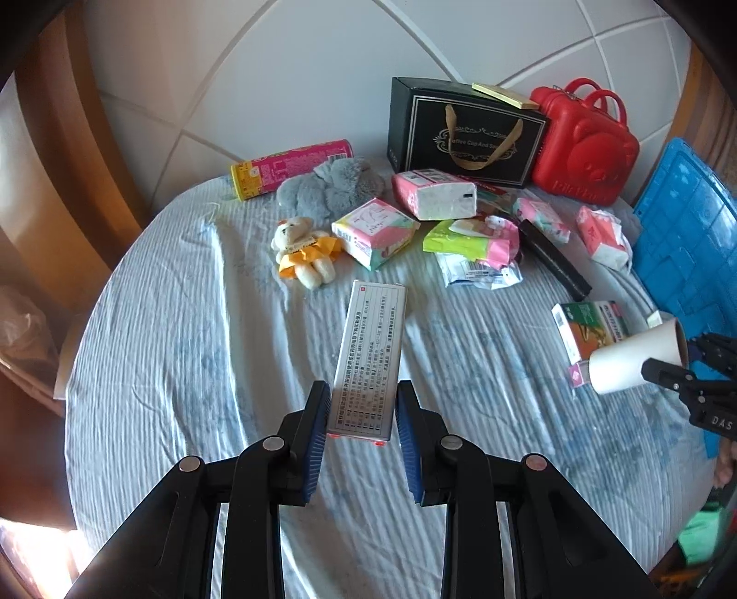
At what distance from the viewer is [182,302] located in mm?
333

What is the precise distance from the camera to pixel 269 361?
295 millimetres

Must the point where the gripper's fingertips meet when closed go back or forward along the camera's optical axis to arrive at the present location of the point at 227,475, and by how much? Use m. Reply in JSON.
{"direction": "back", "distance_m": 0.067}

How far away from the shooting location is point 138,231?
0.449m

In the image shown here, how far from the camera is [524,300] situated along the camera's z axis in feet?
1.140

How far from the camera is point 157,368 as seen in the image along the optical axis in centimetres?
28.2

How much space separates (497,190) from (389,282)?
0.303 meters

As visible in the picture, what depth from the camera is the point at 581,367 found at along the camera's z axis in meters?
0.274

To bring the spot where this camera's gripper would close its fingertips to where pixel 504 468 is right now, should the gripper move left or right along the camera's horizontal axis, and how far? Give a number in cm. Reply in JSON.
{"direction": "right", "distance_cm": 4.0}

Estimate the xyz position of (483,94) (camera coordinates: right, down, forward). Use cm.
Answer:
(21.1, -38.8, 35.5)

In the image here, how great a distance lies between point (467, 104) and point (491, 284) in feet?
0.979

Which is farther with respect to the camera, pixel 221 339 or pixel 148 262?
pixel 148 262

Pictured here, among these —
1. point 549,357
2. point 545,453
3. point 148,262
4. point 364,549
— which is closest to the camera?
point 364,549

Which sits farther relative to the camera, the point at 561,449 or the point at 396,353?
the point at 561,449

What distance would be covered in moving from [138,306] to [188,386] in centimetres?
17.4

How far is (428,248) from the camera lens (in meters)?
0.312

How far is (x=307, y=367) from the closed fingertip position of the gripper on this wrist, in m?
0.174

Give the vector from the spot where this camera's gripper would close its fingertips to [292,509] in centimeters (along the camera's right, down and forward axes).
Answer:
(-6.6, 14.8, 8.5)

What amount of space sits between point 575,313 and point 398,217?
279 mm

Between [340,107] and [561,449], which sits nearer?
[561,449]

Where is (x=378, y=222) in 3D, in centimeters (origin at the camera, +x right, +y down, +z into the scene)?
(1.9, -11.6, 34.5)

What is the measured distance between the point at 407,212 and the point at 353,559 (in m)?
0.454

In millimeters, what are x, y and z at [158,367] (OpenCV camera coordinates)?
(-255, 64, 283)

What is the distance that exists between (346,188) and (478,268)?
212mm

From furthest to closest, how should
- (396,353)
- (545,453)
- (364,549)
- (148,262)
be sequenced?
(148,262) → (545,453) → (364,549) → (396,353)

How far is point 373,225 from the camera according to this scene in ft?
1.125

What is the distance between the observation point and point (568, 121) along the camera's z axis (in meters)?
0.335
